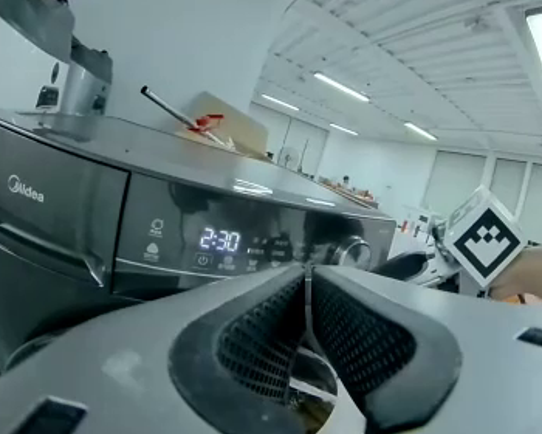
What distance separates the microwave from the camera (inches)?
Not in this picture.

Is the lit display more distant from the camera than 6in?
Yes.

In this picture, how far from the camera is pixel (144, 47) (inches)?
44.9in.

